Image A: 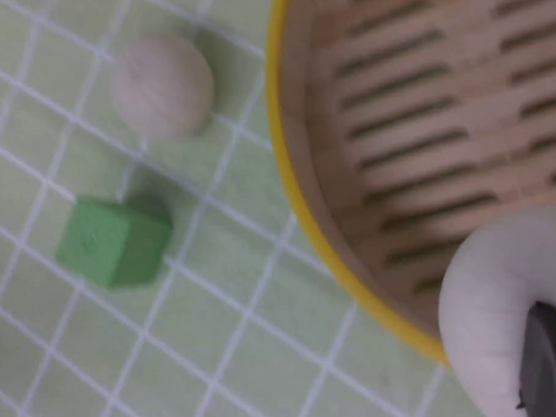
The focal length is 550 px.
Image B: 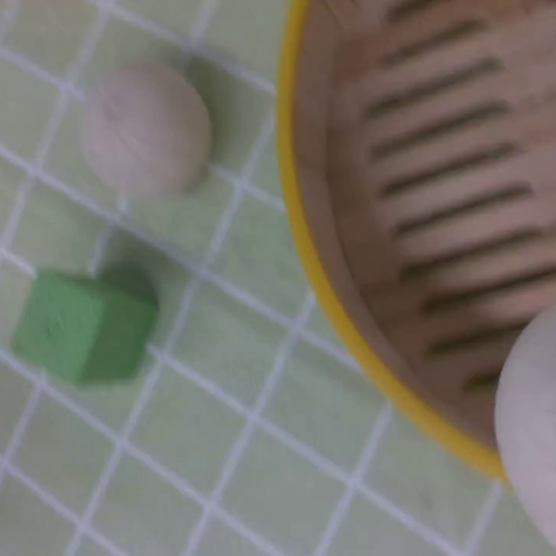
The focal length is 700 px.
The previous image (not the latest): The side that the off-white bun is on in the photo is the left.
